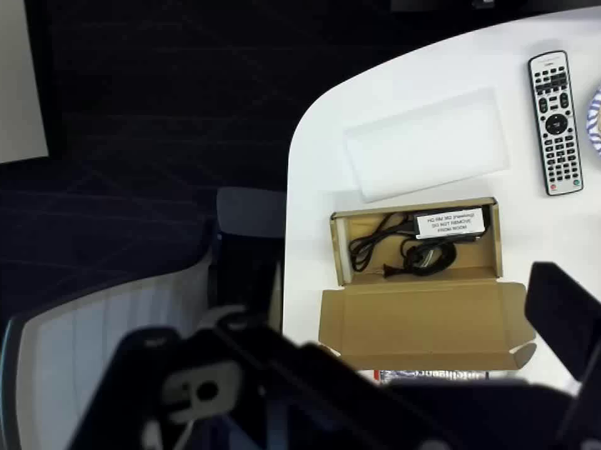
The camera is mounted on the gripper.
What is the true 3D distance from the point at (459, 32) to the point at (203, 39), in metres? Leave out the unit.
0.806
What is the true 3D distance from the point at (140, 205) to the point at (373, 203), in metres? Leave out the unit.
1.233
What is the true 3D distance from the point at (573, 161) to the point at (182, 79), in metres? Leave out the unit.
1.287
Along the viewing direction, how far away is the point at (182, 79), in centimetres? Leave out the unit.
158.0
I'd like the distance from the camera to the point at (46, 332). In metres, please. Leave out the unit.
0.746
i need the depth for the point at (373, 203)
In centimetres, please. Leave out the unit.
76.5
